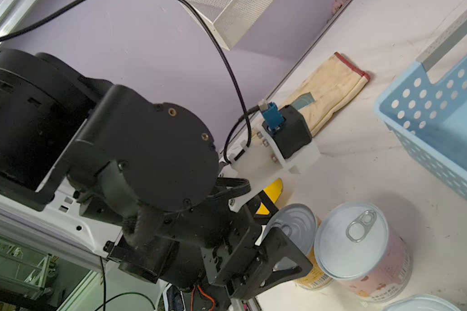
Question: Range to the pink can? Roughly is fine. Tell me briefly.
Answer: It's about 273 mm away.

Question: Please work out how wide the pink can is. Roughly is fine. Tell me briefly.
Answer: It's about 65 mm across.

